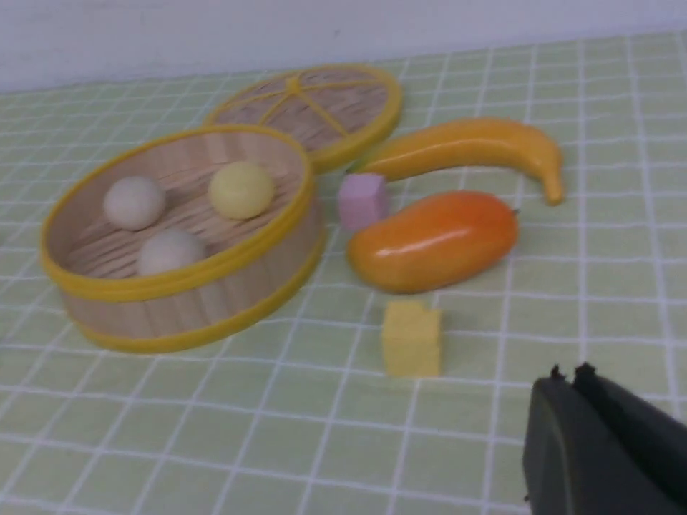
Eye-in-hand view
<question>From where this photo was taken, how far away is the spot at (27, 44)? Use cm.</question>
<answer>Somewhere near 92.9 centimeters.</answer>
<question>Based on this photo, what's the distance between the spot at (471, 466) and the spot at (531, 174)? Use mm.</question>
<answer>About 287 millimeters, straight-line.</answer>
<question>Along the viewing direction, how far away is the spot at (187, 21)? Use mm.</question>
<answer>Roughly 864 millimeters from the viewpoint.</answer>
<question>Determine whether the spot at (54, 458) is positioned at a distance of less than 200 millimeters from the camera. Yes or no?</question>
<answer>no</answer>
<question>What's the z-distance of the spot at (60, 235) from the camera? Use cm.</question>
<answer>Roughly 51.8 centimeters.</answer>
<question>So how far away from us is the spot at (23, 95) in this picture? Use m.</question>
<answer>Roughly 0.979 meters.</answer>
